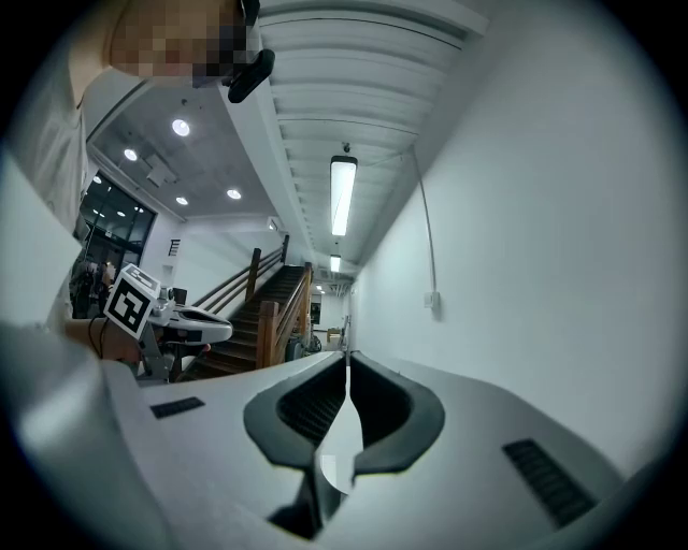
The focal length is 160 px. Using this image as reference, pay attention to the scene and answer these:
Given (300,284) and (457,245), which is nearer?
(457,245)

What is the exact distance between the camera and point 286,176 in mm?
1437

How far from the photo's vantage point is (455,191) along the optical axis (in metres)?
0.683

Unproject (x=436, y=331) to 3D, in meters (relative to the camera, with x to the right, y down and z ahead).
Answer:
(0.490, 0.305, 0.783)

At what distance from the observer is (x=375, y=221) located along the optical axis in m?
2.409

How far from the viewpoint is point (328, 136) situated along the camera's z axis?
1.133 metres

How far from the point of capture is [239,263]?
3.412 meters

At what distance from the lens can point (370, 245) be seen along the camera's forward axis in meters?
2.876

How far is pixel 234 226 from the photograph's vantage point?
3314 mm

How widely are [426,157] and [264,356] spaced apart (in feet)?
7.610

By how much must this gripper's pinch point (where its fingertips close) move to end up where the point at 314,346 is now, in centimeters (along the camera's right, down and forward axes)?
(-93.6, 209.9, 448.6)

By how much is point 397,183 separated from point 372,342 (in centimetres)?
202.2

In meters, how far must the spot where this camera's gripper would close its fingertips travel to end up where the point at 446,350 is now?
0.823

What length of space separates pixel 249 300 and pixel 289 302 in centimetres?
192.3

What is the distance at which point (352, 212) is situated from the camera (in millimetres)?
2215

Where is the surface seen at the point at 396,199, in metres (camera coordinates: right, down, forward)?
(0.534, -0.804, 1.596)

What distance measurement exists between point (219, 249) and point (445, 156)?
3.749m

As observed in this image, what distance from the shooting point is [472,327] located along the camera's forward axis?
544mm

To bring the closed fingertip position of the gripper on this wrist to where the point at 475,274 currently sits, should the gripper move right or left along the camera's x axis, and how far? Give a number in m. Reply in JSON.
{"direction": "right", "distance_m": 0.537}

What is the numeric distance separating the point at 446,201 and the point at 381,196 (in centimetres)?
121.5

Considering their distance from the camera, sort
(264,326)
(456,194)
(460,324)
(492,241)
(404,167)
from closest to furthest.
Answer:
(492,241) → (460,324) → (456,194) → (404,167) → (264,326)

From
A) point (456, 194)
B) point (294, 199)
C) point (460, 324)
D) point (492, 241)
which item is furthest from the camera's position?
point (294, 199)

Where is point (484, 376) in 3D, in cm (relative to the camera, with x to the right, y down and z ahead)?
(50.7, 37.4, 42.9)

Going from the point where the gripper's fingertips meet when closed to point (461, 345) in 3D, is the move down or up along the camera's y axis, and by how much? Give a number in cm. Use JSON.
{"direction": "down", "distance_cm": 25.4}

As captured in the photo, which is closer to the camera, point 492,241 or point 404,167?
point 492,241

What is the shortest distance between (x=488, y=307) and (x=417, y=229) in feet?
2.525

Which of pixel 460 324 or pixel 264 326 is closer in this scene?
pixel 460 324
